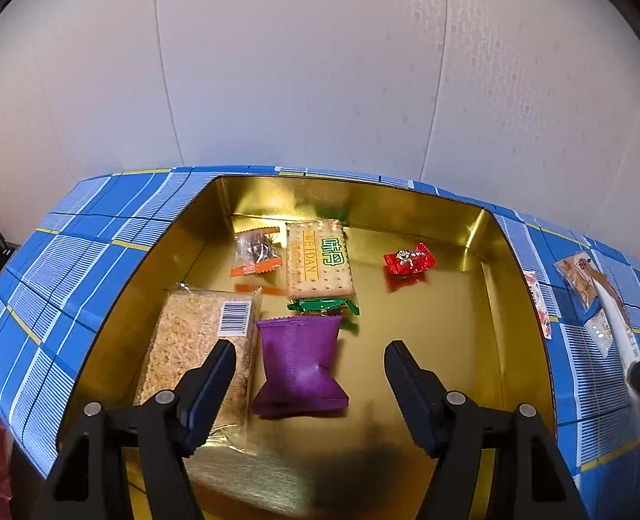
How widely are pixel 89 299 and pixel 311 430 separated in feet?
0.802

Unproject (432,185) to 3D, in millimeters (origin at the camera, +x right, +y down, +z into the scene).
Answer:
(152, -101, 330)

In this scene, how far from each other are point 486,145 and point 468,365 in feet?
0.977

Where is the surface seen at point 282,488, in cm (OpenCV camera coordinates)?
(-2.0, 13.0, 11.0)

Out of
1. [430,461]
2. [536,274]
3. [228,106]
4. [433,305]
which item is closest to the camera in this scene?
[430,461]

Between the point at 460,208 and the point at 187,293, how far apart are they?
0.242 m

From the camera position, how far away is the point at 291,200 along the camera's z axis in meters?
0.254

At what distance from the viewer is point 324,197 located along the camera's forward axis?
247 millimetres

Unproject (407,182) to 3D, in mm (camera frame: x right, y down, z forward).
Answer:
(112, -99, 319)

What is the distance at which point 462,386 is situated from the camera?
0.507 feet

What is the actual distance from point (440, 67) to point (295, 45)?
180mm

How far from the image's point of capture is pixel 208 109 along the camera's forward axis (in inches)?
12.75

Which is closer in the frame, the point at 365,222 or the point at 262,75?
the point at 365,222

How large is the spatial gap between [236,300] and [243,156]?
28.4cm

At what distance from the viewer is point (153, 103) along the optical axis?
0.315m

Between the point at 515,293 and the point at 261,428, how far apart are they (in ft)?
0.665

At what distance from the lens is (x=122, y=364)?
135 millimetres

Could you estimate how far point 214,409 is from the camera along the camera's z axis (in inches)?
3.00

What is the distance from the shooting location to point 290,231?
0.230 metres

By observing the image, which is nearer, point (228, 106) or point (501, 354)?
point (501, 354)

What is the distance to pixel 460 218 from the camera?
22.9cm

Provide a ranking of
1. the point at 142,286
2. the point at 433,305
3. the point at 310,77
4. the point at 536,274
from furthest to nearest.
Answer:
the point at 310,77 → the point at 536,274 → the point at 433,305 → the point at 142,286

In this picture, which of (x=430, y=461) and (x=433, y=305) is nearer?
(x=430, y=461)
